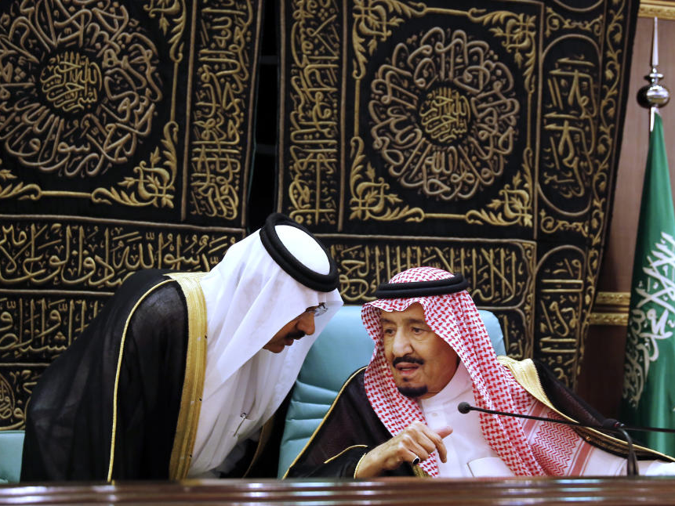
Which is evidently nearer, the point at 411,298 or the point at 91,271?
the point at 411,298

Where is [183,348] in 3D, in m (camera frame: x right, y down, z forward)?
(-0.48, 0.30, 2.41)

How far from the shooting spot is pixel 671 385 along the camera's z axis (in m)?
3.69

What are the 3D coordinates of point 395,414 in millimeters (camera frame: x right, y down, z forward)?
(184, 515, 2463)

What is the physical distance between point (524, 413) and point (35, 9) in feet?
8.46

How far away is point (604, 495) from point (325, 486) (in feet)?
1.54

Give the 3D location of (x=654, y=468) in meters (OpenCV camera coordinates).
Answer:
(0.90, 0.61, 2.21)

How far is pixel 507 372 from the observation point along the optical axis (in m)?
2.50

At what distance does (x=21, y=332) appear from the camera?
3.26 m

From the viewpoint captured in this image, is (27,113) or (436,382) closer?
(436,382)

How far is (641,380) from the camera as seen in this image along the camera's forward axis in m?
3.78

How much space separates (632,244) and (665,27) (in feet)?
4.12

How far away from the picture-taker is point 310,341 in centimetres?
276

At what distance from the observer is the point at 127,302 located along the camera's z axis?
2.46m

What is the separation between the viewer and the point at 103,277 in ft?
11.0

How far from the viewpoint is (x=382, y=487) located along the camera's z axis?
4.41ft

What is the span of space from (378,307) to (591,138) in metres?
1.94

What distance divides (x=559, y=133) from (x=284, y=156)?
136 cm

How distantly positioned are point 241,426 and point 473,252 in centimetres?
161

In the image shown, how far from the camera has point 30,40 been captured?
330cm
